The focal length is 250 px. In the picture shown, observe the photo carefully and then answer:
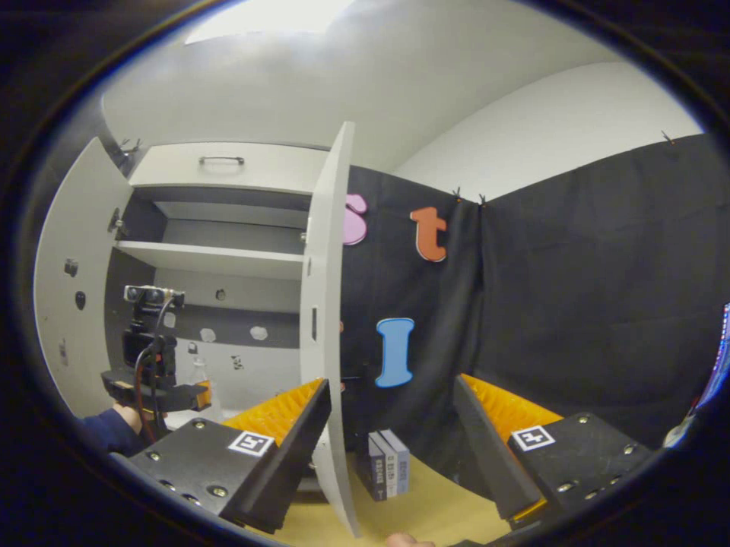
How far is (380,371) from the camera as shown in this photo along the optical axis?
2.871 feet

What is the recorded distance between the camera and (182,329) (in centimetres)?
62.8

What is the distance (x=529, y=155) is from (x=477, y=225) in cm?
55.6

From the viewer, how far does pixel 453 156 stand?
1.460 m

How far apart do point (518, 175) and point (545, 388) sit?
1123 millimetres

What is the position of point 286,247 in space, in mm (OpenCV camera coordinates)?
(-266, -100, 785)

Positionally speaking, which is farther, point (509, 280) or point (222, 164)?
point (509, 280)

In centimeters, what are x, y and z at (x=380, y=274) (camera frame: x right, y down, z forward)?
(6.0, 0.5, 93.2)

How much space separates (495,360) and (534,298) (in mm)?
326

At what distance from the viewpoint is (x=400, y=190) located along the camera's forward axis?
1.041 m

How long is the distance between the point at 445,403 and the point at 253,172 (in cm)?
116.1

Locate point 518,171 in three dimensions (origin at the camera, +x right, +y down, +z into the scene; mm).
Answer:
(780, -613, 967)

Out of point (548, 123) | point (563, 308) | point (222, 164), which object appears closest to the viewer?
point (222, 164)

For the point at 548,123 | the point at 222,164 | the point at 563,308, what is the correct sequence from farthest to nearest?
the point at 548,123, the point at 563,308, the point at 222,164

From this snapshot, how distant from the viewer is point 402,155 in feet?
6.660

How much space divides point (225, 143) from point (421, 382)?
1.154 meters

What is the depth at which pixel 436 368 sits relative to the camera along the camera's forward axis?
0.891m

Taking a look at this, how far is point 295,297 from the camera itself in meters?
0.800

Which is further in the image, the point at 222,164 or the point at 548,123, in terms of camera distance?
the point at 548,123

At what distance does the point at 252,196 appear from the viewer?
534 millimetres

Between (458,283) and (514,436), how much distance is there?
972mm

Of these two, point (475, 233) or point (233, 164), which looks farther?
point (475, 233)

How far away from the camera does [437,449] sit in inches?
32.71
